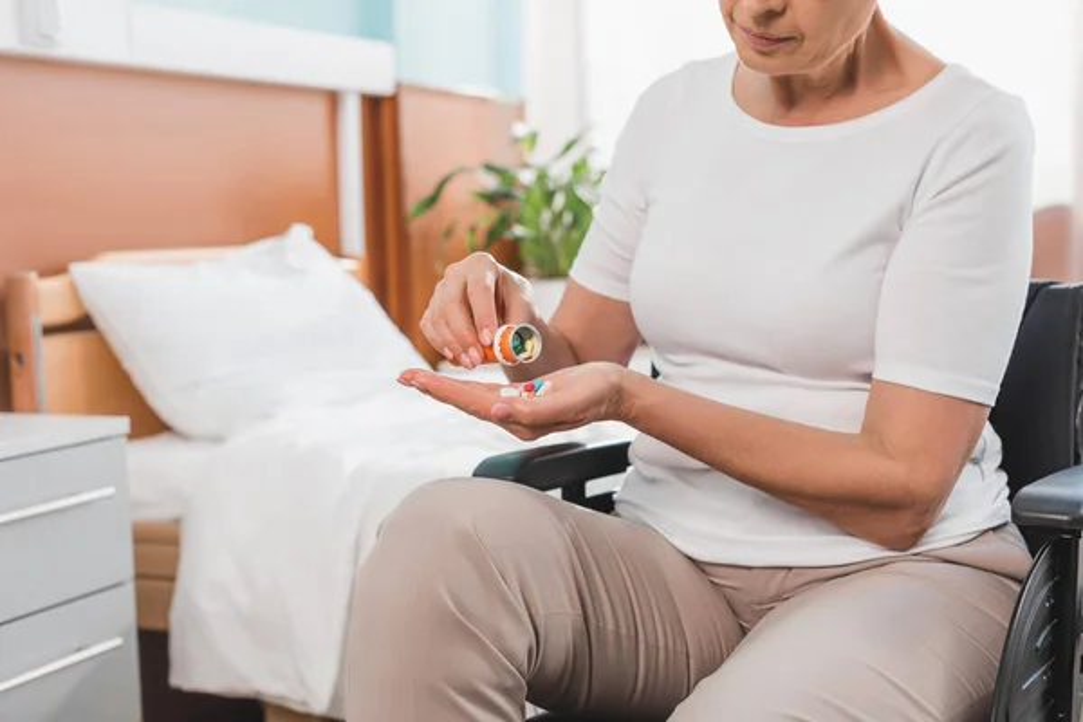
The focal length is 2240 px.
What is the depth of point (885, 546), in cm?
189.4
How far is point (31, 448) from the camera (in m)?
2.442
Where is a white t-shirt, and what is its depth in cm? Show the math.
Position in the image: (813, 286)
Opposite edges: (675, 542), (950, 65)
Span in the image = sqrt((950 - 675)**2 + (542 - 65)**2) = 551 px
Actual span ~ 48.1 cm
Distance = focal length * actual span / span in the image = 2240 * 48.1 / 551 = 195.5 cm
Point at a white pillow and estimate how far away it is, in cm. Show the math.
Position in the image: (244, 333)
Opposite edges: (92, 318), (410, 343)
Span in the image = sqrt((410 - 92)**2 + (343 - 318)**2) = 319 px
Actual span ~ 43.4 cm
Distance = focal length * actual span / span in the image = 2240 * 43.4 / 319 = 304.8 cm
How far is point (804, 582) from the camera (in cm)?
191.6
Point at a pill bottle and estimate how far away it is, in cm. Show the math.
Position in the image: (513, 345)
Opposite edges: (452, 361), (540, 336)
Span in the image = sqrt((540 - 452)**2 + (361 - 336)**2) = 91 px
Actual span ~ 8.0 cm
Distance = focal length * actual span / span in the image = 2240 * 8.0 / 91 = 196.9 cm
